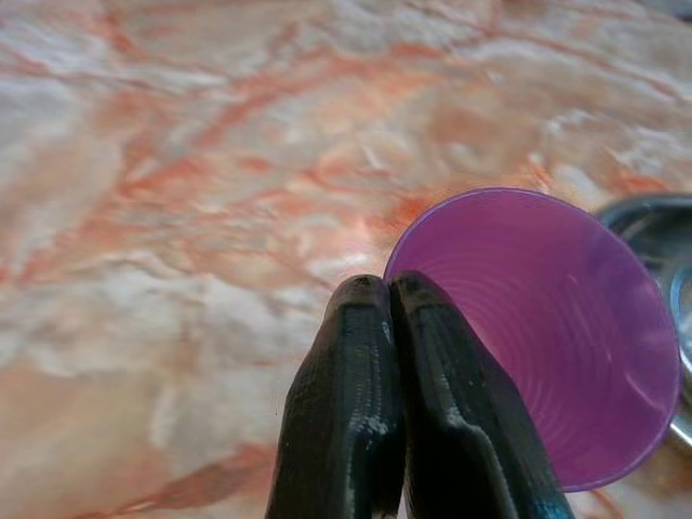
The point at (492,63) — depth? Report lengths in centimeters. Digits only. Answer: 44.2
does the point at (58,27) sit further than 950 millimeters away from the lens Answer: Nope
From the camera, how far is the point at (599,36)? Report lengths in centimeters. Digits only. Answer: 48.3
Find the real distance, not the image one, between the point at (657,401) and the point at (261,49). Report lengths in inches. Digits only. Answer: 18.6
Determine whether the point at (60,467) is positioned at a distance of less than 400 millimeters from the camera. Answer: Yep
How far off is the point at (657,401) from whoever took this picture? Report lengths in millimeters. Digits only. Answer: 107
